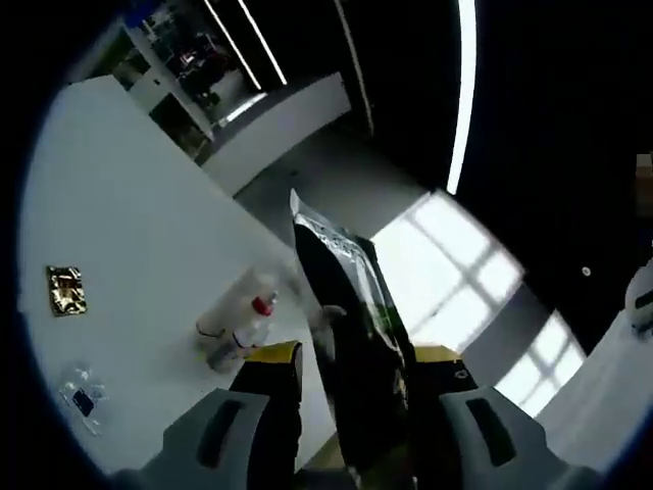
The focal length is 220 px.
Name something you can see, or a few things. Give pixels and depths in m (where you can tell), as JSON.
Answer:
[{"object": "gold sachet", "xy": [66, 289]}, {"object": "white bottle", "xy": [219, 311], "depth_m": 0.255}, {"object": "red cap", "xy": [262, 305], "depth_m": 0.307}, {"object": "small clear packet", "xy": [82, 396]}, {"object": "black pouch", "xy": [353, 327]}, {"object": "white table", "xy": [133, 204]}]

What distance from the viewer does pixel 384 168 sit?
2.914m

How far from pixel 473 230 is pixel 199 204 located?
272.7 cm

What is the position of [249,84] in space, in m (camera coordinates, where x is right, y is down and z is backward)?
(-2.435, -4.146, -3.715)

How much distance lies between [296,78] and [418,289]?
128.40 inches

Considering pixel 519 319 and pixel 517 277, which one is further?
pixel 517 277

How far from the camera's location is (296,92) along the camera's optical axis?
208.1 centimetres

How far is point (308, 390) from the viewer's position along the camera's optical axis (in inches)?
17.41

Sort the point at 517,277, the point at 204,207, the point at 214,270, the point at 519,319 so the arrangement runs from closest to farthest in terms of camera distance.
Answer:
the point at 214,270
the point at 204,207
the point at 519,319
the point at 517,277

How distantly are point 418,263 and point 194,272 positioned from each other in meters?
2.295

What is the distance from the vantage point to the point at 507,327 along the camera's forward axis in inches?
72.12

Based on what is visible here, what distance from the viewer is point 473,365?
5.819ft

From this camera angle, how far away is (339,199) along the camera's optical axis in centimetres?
283.6

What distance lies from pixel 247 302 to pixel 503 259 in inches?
109.16

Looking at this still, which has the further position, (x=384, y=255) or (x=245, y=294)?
(x=384, y=255)

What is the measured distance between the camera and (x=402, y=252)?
2.451 meters

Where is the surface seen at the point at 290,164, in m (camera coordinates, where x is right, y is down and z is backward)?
(-0.930, -1.405, -3.213)

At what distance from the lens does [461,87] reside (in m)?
1.149
